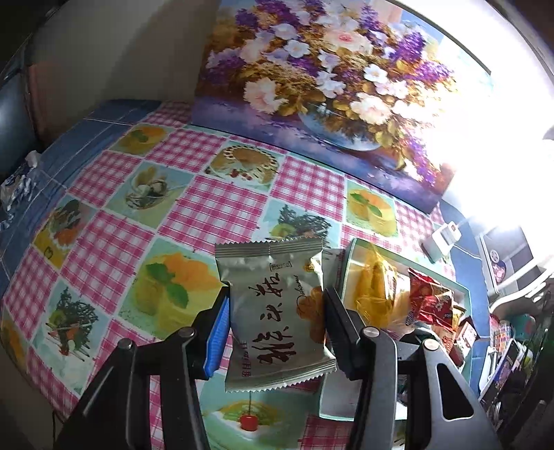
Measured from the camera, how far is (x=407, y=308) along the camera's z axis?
217mm

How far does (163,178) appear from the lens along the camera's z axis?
304 millimetres

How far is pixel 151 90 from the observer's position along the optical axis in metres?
0.439

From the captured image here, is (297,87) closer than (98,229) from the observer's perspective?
No

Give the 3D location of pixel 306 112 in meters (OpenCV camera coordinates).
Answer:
(0.058, -0.235, 0.348)

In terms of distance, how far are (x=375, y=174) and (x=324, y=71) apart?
22.9 cm

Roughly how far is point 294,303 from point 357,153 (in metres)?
0.369

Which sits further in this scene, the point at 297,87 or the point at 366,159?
the point at 366,159

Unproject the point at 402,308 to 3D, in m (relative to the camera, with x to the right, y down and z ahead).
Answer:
(0.158, 0.090, 0.222)

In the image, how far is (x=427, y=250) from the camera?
0.338 meters

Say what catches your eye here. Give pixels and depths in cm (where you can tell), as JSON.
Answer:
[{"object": "worktop", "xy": [103, 221], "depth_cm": 23.9}, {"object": "tray", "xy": [348, 270]}, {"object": "silver snack packet", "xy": [273, 311], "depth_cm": 10.0}]

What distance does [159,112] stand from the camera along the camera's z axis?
41.9 centimetres

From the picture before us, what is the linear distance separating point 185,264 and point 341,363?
0.216 meters

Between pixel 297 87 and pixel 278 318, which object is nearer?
pixel 278 318

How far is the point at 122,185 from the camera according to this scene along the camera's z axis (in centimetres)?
28.0

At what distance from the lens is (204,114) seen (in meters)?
0.383

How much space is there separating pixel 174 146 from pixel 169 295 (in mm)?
289

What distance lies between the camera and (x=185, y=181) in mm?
309
